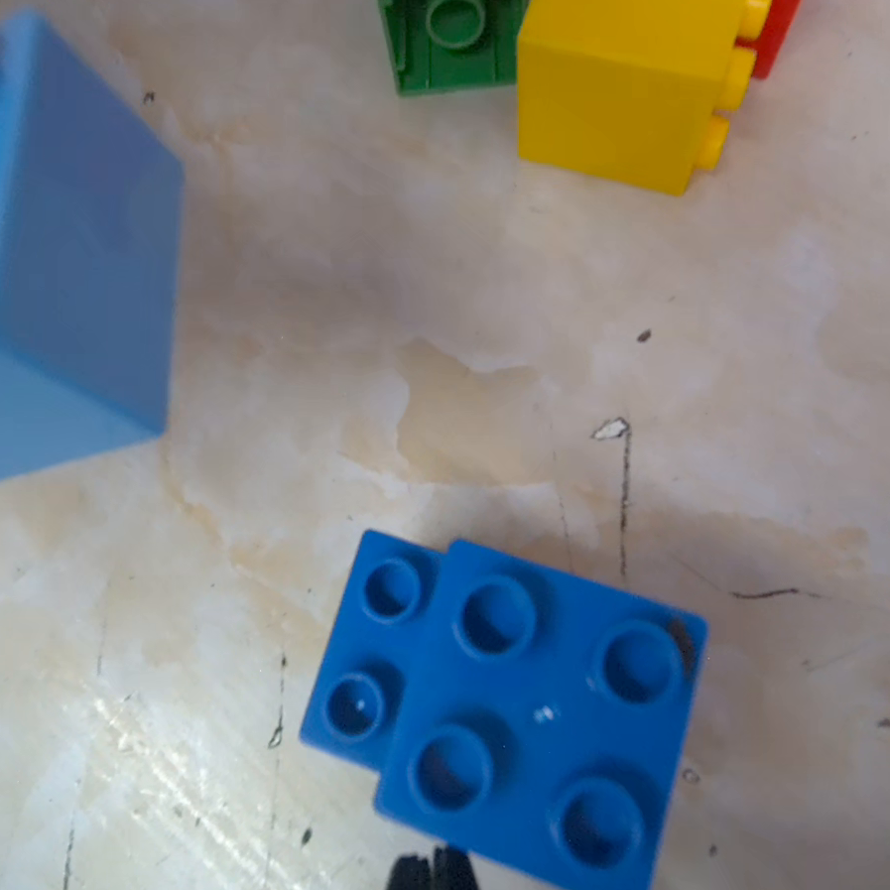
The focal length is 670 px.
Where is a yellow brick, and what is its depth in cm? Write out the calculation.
Position in the image: (639, 17)
Endpoints: (519, 66), (742, 66)
Size in the image = 742 - 519 = 223 px
True size ≈ 4.1 cm
Depth = focal length * true size / size in the image = 670 * 4.1 / 223 = 12.3 cm
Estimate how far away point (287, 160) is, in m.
0.17
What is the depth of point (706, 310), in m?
0.14
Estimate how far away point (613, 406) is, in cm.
14.3
